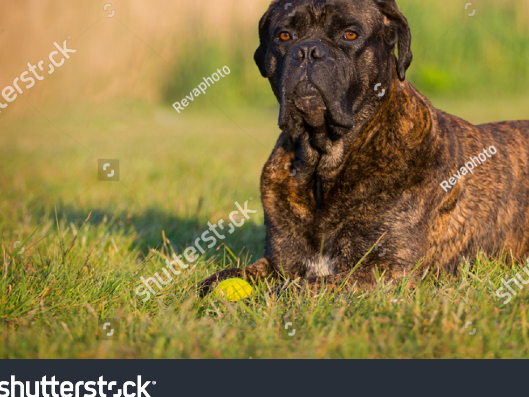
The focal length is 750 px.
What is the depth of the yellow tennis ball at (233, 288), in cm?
329.9
